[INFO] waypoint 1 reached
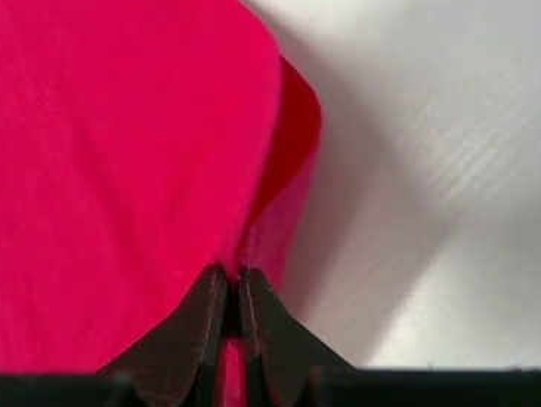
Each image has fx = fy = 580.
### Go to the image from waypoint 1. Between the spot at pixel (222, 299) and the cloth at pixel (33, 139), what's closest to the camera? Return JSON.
{"estimate": "spot at pixel (222, 299)"}

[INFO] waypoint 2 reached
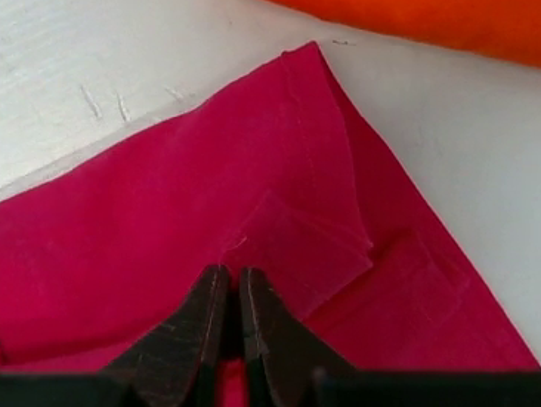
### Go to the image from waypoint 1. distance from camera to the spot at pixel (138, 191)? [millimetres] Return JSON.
{"estimate_mm": 271}

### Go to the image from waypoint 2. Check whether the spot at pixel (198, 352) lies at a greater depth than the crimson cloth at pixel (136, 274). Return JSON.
{"estimate": false}

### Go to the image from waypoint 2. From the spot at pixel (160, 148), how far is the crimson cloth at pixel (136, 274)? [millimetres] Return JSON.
{"estimate_mm": 47}

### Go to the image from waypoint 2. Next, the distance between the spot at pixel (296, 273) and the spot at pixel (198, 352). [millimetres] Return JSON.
{"estimate_mm": 122}

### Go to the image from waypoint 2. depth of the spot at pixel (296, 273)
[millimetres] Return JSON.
{"estimate_mm": 208}

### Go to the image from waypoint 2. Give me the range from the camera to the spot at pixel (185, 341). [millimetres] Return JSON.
{"estimate_mm": 92}

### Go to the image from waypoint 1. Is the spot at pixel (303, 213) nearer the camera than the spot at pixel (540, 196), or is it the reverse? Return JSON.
{"estimate": "spot at pixel (540, 196)"}

